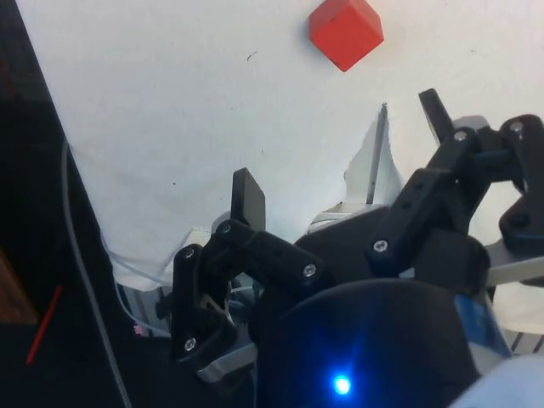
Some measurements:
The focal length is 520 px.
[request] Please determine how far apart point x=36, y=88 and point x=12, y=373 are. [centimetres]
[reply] They're about 90.0 cm apart.
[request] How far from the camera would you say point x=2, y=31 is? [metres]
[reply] 1.403 m, roughly.
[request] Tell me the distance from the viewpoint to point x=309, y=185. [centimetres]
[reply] Looks like 66.8 cm.
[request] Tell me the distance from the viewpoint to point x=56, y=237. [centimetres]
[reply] Its depth is about 115.2 cm.
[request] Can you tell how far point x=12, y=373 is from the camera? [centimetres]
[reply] It's roughly 94.8 cm from the lens.
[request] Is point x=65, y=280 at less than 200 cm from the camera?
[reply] Yes.
